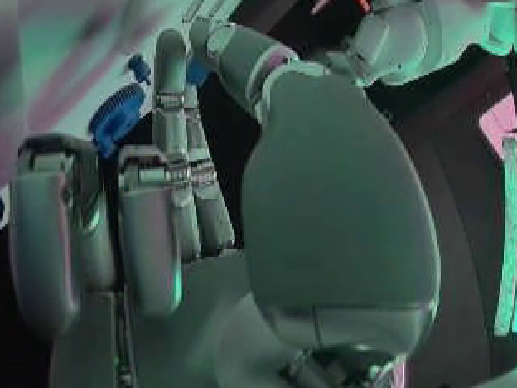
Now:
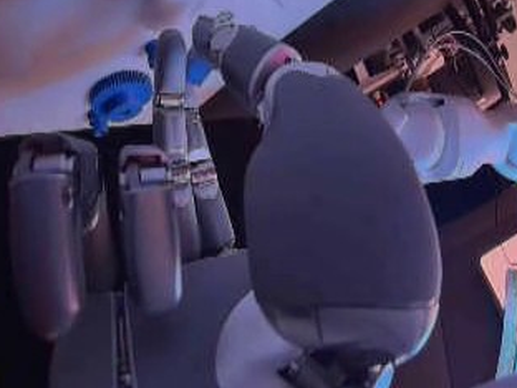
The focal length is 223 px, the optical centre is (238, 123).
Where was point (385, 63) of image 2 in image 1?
out of view
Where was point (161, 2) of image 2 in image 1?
[136, 21]
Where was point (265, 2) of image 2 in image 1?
out of view
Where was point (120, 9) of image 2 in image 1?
[98, 52]
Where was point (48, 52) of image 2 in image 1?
[46, 123]
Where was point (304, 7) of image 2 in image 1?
out of view
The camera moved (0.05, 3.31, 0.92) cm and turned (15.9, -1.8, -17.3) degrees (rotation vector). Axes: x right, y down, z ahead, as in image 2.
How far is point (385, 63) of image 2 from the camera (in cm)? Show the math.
In image 1: out of view, so can't triangulate
Depth ≈ 132.8 cm
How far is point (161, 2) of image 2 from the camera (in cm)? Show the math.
In image 1: (136, 21)
Lens distortion: too large to triangulate
Depth ≈ 13.0 cm
